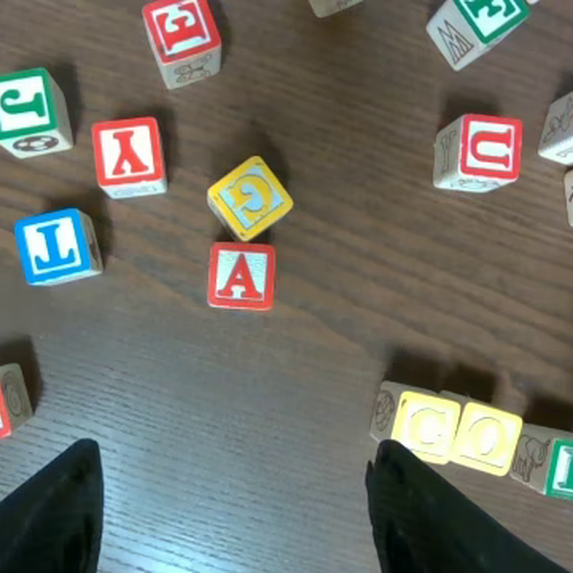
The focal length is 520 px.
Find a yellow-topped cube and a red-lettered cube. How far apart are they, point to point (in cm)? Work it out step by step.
Yellow-topped cube: at (249, 198), depth ~ 24.1 cm
Red-lettered cube: at (128, 140), depth ~ 23.8 cm
Gap in the image plane ~ 6.2 cm
Depth gap = 24.1 - 23.8 = 0.3 cm
Distance = sqrt(gap in the image plane**2 + depth gap**2) = sqrt(6.2**2 + 0.3**2) = 6.2 cm
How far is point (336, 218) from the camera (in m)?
0.27
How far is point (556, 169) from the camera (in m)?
0.28
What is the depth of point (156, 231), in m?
0.27
